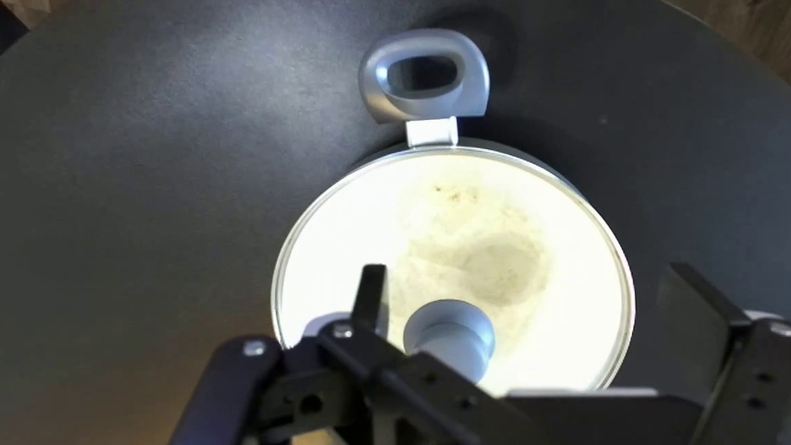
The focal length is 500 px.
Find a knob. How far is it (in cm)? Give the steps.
Pixel: (450, 337)
Edge pixels: (411, 316), (493, 352)
Size in the image = √((493 − 411)² + (352 − 316)²) = 90 px
Actual size ≈ 6.1 cm
Depth = focal length × actual size / size in the image = 500 × 6.1 / 90 = 33.9 cm
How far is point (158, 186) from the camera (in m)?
0.433
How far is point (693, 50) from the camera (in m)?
0.366
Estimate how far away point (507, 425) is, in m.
0.077
